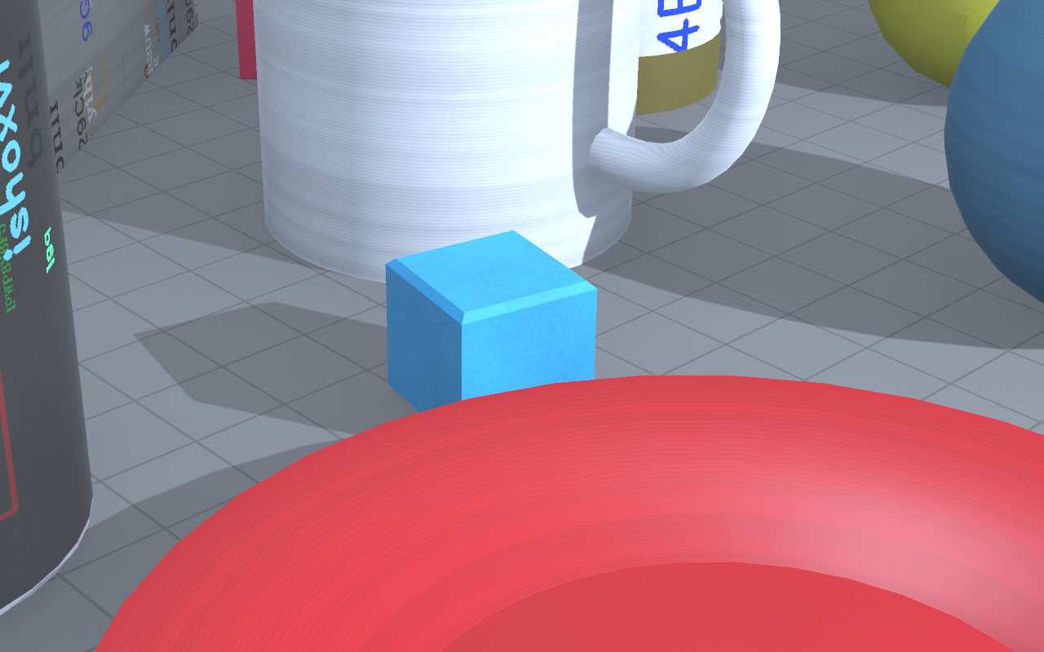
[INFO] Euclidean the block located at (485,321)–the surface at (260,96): 10.2 centimeters.
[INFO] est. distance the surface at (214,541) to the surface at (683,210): 17.2 centimeters.
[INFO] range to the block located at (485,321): 29.5 centimeters.
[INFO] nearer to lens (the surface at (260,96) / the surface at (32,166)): The surface at (32,166).
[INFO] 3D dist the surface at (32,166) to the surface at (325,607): 7.1 centimeters.
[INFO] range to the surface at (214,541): 25.4 centimeters.
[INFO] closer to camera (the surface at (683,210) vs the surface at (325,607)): The surface at (325,607).
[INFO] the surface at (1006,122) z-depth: 32.1 centimeters.
